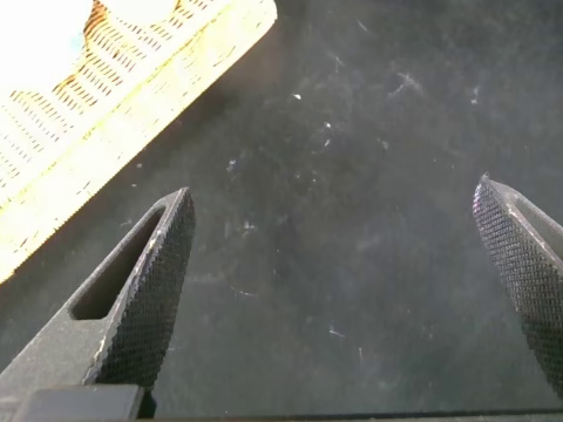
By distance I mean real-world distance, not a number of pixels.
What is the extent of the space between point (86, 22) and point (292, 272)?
0.898 ft

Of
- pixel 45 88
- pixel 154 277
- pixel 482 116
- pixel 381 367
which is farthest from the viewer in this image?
pixel 45 88

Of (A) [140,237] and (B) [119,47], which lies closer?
(A) [140,237]

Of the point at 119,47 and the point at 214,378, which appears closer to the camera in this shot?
the point at 214,378

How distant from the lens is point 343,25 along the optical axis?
340 mm

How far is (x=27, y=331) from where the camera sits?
0.30 m

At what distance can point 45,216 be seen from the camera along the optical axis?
0.30 m

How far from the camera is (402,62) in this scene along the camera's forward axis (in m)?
0.33

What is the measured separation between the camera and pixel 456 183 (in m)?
0.29

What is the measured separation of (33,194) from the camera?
0.28m

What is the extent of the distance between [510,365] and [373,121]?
0.696ft

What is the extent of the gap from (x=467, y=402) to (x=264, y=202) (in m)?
0.21

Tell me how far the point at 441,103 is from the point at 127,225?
279mm

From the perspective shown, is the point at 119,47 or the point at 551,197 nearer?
the point at 551,197

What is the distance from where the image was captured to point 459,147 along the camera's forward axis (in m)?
0.30

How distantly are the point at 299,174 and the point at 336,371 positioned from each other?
15.3cm

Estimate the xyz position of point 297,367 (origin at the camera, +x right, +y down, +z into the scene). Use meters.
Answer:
(0.012, 0.115, 0.277)

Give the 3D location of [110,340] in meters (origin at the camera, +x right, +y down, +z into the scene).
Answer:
(-0.032, 0.024, 0.073)

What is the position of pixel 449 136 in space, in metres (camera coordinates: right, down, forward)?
(0.139, -0.061, 0.303)

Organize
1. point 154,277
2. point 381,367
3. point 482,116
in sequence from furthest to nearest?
point 482,116 → point 381,367 → point 154,277

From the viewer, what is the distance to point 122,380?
0.08 meters

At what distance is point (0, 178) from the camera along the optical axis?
327 mm

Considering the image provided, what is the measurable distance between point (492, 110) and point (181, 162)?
0.865 feet
